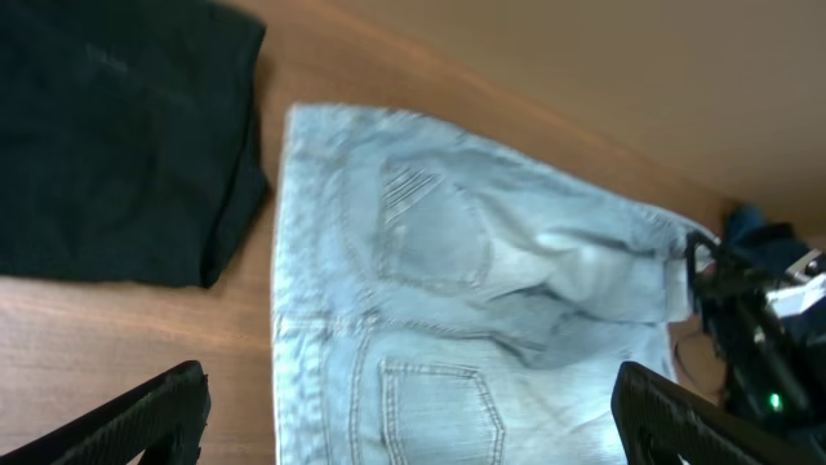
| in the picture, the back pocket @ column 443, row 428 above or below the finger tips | below |
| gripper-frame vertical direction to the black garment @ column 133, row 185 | down |
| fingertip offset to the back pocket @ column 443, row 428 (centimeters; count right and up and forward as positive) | (+3, -25, +19) |
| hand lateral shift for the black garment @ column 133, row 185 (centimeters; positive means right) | -20 |
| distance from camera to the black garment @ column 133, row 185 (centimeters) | 30 |
